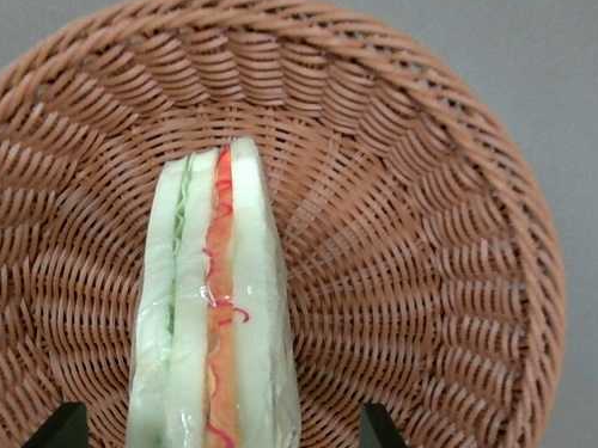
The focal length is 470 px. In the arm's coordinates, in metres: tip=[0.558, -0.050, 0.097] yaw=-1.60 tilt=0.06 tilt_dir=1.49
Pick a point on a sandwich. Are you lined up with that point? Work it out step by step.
Sandwich: at (217, 329)
Where the gripper would land: (227, 411)
Error right in the image ≈ -0.004 m
Error up in the image ≈ 0.029 m
Image right, in the arm's axes = (cos(yaw), sin(yaw)) = (cos(-1.60), sin(-1.60)) = (-0.029, -1.000)
Image up, in the arm's axes = (-sin(yaw), cos(yaw)) = (1.000, -0.029)
Move = error right × image right + error up × image up = -0.004 × (-0.029, -1.000) + 0.029 × (1.000, -0.029) = (0.029, 0.003) m
New position = tip + move = (0.558, -0.050) + (0.029, 0.003) = (0.587, -0.047) m
Distance to move = √(0.029² + 0.003²) = 0.029 m
Lined up (within 0.02 m)? 0.029 ≥ 0.02, so no
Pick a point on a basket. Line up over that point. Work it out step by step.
Basket: at (414, 269)
Where the gripper would land: (227, 411)
Error right in the image ≈ 0.085 m
Error up in the image ≈ 0.035 m
Image right, in the arm's axes = (cos(yaw), sin(yaw)) = (cos(-1.60), sin(-1.60)) = (-0.029, -1.000)
Image up, in the arm's axes = (-sin(yaw), cos(yaw)) = (1.000, -0.029)
Move = error right × image right + error up × image up = 0.085 × (-0.029, -1.000) + 0.035 × (1.000, -0.029) = (0.033, -0.086) m
New position = tip + move = (0.558, -0.050) + (0.033, -0.086) = (0.591, -0.136) m
Distance to move = √(0.033² + (-0.086)²) = 0.092 m
Lined up already (within 0.02 m)? 0.092 ≥ 0.02, so no
